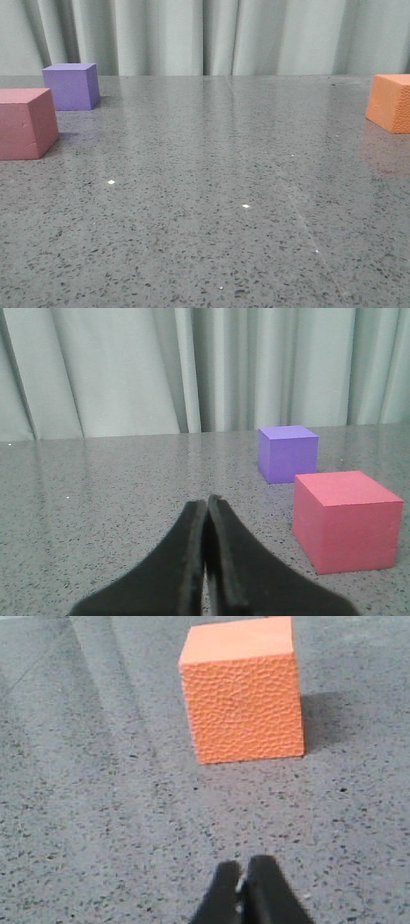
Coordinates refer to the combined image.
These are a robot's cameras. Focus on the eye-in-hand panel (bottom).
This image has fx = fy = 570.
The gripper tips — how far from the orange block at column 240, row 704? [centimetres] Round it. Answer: Around 18 cm.
